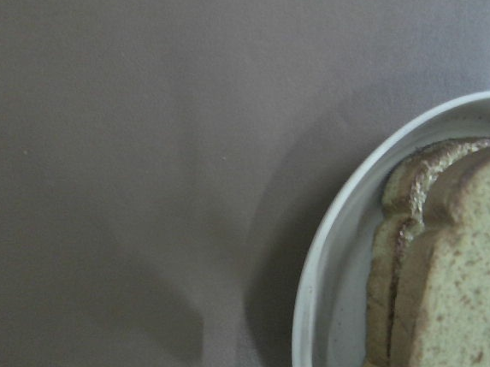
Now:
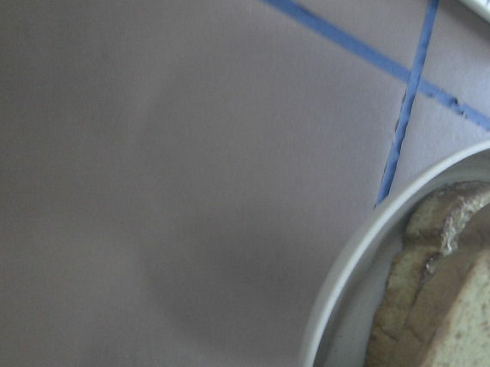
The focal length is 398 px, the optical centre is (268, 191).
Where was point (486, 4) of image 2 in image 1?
out of view
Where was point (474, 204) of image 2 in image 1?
moved
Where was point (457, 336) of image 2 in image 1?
moved
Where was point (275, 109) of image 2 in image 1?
out of view
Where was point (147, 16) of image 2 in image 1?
out of view
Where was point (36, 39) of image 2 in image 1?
out of view
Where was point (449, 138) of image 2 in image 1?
out of view
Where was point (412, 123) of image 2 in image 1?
out of view
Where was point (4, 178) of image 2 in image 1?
out of view
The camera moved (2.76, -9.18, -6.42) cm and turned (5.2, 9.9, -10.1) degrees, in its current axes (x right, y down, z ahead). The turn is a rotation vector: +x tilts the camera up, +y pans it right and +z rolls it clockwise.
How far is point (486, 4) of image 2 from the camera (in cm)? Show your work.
Match in image 1: out of view, so can't triangulate
Depth ≈ 31.3 cm
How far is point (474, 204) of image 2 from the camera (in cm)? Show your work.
Match in image 1: it moved, so can't triangulate
Depth ≈ 16.4 cm
